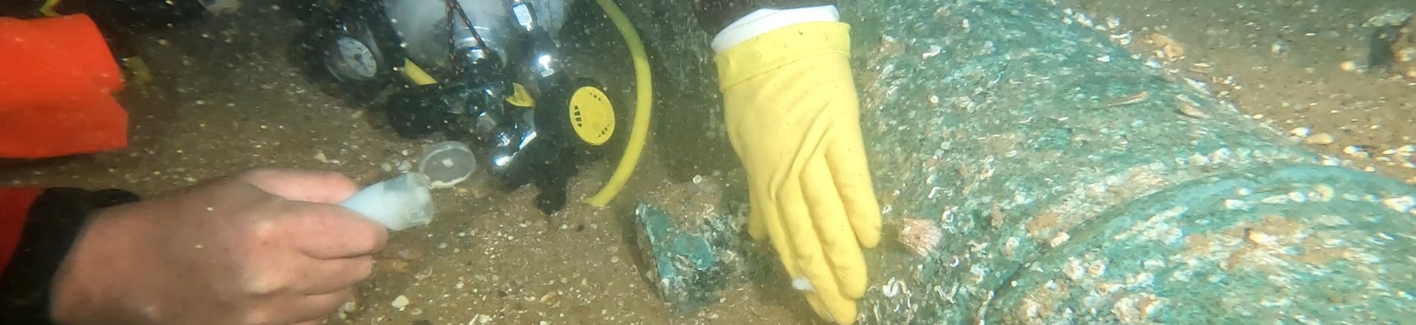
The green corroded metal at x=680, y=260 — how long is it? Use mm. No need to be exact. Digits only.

100

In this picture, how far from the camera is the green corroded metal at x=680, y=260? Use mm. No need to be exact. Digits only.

653

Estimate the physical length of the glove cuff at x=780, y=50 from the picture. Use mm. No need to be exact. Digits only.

100

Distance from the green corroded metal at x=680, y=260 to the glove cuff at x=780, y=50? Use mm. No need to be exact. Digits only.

193

